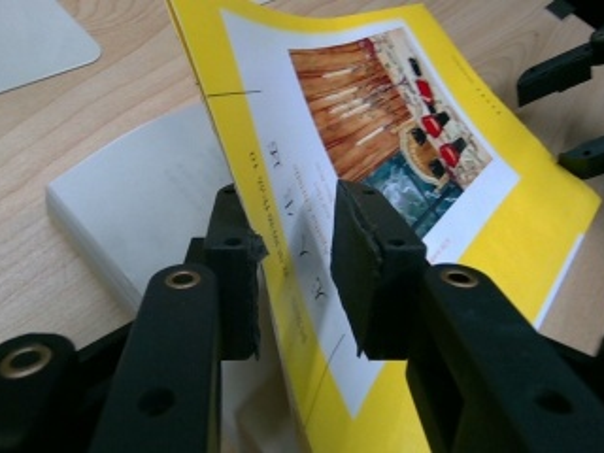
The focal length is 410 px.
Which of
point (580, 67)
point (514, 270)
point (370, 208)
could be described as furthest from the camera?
point (580, 67)

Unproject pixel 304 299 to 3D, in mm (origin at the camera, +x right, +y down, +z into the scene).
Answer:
(1, 21, 122)

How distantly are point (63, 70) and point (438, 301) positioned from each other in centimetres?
16.9

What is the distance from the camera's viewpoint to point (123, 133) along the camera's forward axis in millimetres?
158

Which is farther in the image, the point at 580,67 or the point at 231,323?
the point at 580,67

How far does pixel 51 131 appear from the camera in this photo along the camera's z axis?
0.146m

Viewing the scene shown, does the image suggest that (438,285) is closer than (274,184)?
Yes

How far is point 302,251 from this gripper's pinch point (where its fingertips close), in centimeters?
2.4

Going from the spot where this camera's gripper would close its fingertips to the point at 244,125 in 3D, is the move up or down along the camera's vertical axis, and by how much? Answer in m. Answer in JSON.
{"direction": "up", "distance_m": 0.025}

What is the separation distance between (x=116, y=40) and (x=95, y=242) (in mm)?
105

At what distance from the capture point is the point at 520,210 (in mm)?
214

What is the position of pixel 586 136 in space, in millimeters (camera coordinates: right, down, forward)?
(197, -62, 300)

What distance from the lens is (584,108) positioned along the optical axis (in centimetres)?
32.1

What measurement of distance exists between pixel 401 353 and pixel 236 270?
3.9 cm

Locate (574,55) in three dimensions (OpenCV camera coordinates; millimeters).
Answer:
(156, -98, 248)

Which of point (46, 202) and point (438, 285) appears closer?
point (438, 285)

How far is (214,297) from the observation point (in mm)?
70

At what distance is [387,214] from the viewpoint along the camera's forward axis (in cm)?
9.3

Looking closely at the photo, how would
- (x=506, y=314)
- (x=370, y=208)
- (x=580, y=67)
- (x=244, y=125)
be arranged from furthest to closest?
(x=580, y=67) → (x=244, y=125) → (x=370, y=208) → (x=506, y=314)

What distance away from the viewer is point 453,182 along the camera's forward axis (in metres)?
0.197

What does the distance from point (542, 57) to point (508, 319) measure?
1.180 feet

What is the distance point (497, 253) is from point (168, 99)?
0.163 meters

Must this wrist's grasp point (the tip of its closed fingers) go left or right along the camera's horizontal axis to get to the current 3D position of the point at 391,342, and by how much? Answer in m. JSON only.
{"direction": "right", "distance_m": 0.023}

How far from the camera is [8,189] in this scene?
0.423 ft

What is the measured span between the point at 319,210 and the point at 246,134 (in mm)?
39

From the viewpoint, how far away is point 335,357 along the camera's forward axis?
12.7cm

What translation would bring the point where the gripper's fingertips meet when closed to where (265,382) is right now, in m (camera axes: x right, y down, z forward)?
(-0.008, 0.054, 0.023)
